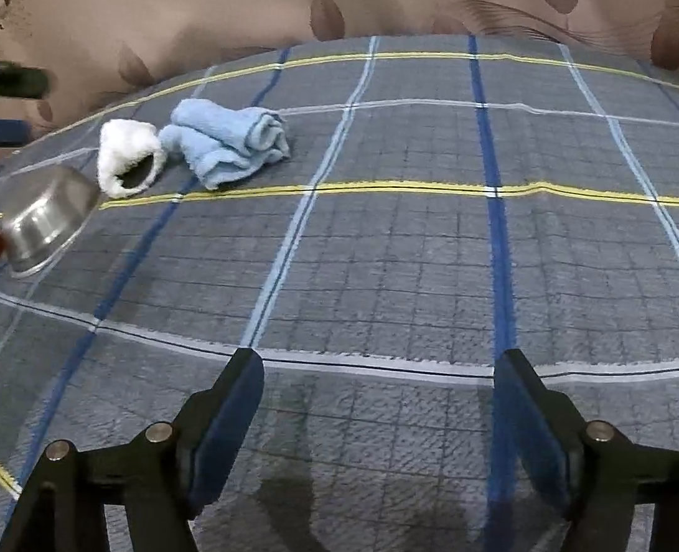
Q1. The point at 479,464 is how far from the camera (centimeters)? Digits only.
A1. 10.7

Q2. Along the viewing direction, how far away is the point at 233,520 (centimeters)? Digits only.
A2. 10.9

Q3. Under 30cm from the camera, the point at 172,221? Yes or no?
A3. Yes.

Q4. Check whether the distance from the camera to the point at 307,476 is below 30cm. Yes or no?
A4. Yes.

